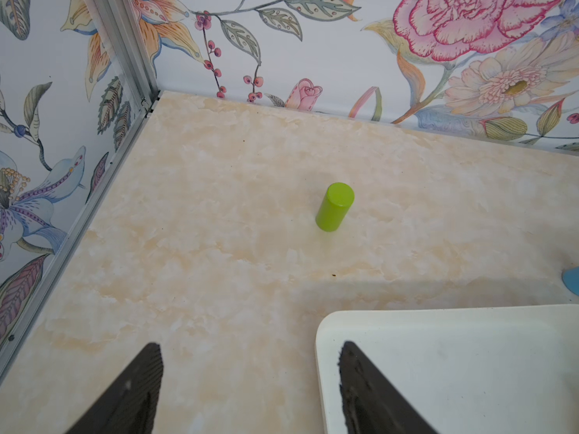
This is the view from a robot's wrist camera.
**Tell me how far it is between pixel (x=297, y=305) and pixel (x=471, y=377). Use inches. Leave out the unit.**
6.7

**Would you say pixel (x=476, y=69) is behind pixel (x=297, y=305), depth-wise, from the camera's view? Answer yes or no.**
yes

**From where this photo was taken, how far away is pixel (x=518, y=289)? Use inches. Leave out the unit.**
13.1

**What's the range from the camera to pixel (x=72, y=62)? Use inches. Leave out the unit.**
11.4

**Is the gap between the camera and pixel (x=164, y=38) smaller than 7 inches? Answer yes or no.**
no

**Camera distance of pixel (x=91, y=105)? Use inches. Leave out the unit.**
13.1

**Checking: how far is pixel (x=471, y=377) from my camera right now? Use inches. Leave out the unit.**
11.0

